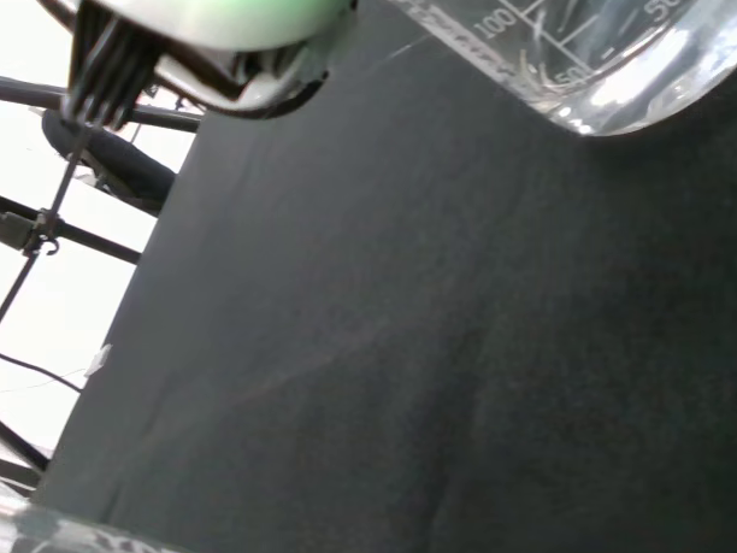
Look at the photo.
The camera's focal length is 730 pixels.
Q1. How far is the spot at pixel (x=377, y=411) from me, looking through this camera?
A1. The spot at pixel (x=377, y=411) sits about 0.18 meters away.

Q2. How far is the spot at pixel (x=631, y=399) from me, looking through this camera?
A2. The spot at pixel (x=631, y=399) sits about 0.12 meters away.

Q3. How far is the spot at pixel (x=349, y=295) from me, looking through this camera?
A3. The spot at pixel (x=349, y=295) sits about 0.23 meters away.

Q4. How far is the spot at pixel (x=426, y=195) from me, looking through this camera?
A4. The spot at pixel (x=426, y=195) sits about 0.21 meters away.

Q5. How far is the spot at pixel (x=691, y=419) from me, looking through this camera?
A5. The spot at pixel (x=691, y=419) sits about 0.11 meters away.

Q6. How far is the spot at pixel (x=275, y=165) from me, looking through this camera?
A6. The spot at pixel (x=275, y=165) sits about 0.38 meters away.

